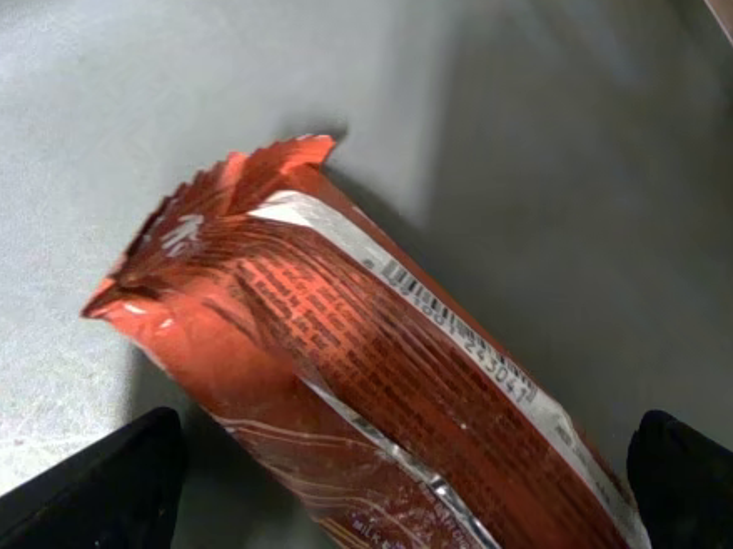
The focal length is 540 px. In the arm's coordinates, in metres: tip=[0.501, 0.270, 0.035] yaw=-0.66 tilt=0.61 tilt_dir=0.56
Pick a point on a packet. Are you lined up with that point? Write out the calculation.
Packet: pixel (262, 291)
Where the gripper would land if lowered vertically: (397, 441)
Gap right in the image ≈ -0.024 m
Gap up in the image ≈ 0.026 m
Image right, in the arm's axes = (cos(yaw), sin(yaw)) = (cos(-0.66), sin(-0.66)) = (0.790, -0.613)
Image up, in the arm's axes = (-sin(yaw), cos(yaw)) = (0.613, 0.790)
Move = gap right × image right + gap up × image up = -0.024 × (0.790, -0.613) + 0.026 × (0.613, 0.790) = (-0.003, 0.035) m
New position = tip + move = (0.501, 0.270) + (-0.003, 0.035) = (0.498, 0.305) m
Distance to move = √((-0.003)² + 0.035²) = 0.035 m
Lined up (within 0.02 m)? 0.035 ≥ 0.02, so no
